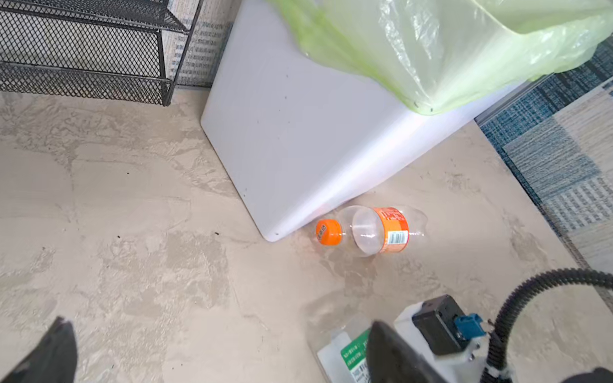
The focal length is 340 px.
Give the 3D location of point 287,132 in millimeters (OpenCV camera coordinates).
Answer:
(-22, -57, 343)

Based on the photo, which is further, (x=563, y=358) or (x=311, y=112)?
(x=563, y=358)

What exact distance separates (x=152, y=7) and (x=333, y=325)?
0.421 meters

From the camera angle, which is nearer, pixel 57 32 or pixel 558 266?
pixel 57 32

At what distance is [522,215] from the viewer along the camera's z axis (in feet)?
2.531

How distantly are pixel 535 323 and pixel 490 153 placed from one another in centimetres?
33.5

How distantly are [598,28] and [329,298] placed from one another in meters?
0.346

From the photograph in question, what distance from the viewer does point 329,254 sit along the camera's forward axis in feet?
1.583

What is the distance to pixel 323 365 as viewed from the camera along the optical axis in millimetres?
406

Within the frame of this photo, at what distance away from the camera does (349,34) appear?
0.252 m

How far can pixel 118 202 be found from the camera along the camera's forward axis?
355mm

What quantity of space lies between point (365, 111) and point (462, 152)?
22.50 inches

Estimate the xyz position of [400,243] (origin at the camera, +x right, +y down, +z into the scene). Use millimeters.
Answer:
(111, 58, 490)

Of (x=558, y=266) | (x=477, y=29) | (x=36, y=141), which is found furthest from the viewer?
(x=558, y=266)

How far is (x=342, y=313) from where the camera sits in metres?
0.453

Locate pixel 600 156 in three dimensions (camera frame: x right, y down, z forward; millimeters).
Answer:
(527, -72, 787)

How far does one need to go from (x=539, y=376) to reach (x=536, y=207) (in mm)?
338

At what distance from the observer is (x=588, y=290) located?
746 millimetres

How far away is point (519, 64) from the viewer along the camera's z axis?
0.241 meters

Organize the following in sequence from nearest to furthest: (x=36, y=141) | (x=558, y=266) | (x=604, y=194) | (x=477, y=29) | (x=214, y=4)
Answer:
(x=477, y=29)
(x=36, y=141)
(x=214, y=4)
(x=558, y=266)
(x=604, y=194)

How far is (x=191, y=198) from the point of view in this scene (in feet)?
1.338

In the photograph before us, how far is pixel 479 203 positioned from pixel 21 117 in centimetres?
75.5

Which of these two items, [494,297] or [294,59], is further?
[494,297]
